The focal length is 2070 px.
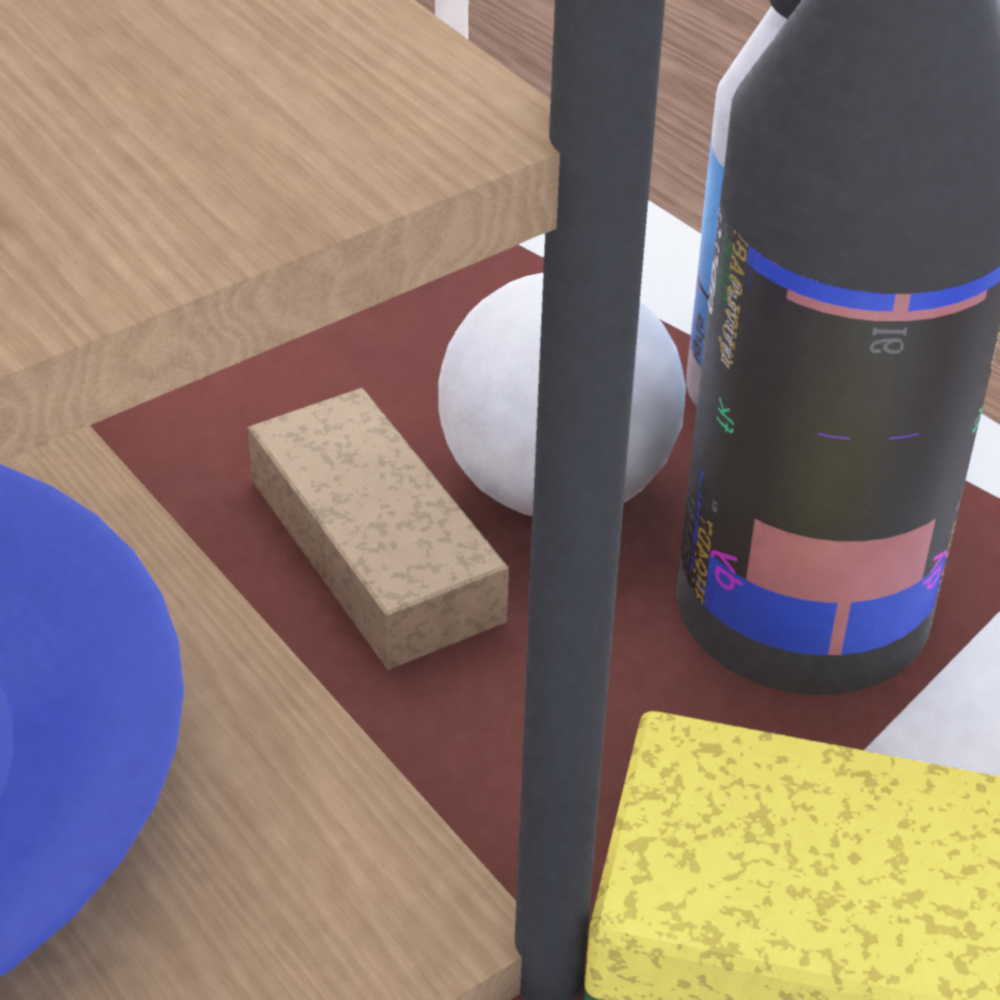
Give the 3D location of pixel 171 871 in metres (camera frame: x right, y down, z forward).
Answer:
(-0.074, 0.083, 0.466)

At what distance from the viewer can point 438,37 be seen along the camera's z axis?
334 mm

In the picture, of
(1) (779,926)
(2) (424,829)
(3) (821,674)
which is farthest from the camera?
(3) (821,674)

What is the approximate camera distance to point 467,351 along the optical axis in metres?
0.540

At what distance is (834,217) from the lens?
0.431 m

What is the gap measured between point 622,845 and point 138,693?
0.118 metres

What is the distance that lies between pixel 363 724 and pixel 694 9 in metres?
1.765

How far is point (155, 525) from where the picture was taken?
54.8cm

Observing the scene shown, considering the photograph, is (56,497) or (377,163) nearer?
(377,163)

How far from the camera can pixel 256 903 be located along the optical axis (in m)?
0.460

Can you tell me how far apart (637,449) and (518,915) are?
14.2cm

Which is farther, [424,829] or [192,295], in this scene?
[424,829]

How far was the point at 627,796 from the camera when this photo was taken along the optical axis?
1.519 feet

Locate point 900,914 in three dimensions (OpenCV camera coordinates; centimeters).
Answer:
(8.5, 8.8, 44.0)

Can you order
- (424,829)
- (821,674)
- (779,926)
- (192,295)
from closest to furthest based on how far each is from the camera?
(192,295), (779,926), (424,829), (821,674)

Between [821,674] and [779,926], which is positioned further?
[821,674]

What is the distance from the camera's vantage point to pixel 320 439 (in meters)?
0.563

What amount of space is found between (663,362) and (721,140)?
6.2 cm

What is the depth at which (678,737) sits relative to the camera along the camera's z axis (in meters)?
0.475

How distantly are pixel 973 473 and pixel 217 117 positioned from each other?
13.05 inches

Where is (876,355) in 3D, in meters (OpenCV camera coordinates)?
(0.082, -0.031, 0.452)

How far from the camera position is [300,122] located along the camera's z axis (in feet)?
1.033

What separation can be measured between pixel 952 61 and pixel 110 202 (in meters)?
0.195
